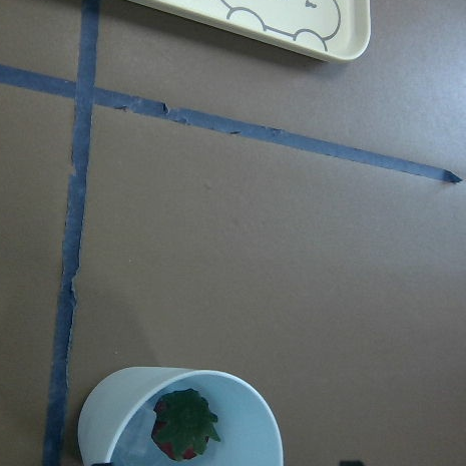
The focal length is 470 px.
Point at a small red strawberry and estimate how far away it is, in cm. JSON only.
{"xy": [183, 428], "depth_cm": 22.3}
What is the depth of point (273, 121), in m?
0.313
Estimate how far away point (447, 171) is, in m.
0.391
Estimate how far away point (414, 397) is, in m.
0.344
